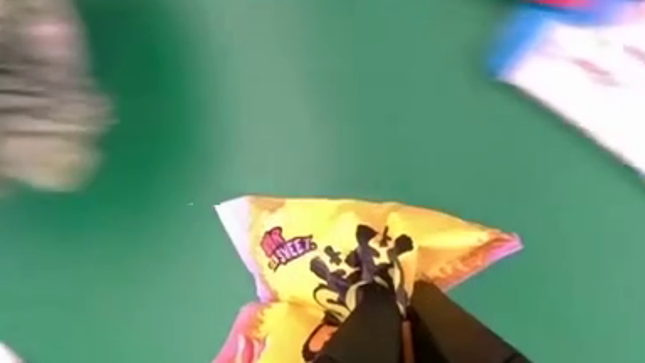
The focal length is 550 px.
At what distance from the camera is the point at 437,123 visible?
21.4cm

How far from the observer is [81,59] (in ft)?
0.749

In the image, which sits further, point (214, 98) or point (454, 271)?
point (214, 98)

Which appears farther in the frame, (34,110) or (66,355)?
(66,355)

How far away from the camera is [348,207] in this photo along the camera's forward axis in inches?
4.26

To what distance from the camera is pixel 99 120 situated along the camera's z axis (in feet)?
0.741

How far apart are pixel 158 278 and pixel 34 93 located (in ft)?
0.325

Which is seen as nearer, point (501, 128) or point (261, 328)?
point (261, 328)

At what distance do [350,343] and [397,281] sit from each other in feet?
0.083

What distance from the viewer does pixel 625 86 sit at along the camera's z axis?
0.659 feet

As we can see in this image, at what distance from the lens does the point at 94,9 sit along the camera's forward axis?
0.752 ft

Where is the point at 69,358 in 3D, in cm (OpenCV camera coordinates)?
(-10.4, 7.3, 22.1)

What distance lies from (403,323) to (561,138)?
0.151 meters

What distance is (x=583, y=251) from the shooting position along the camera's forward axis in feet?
0.676

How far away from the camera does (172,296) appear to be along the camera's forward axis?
0.718 ft

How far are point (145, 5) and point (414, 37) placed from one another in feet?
0.360

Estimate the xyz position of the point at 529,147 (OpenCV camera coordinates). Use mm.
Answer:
(81, -13, 210)
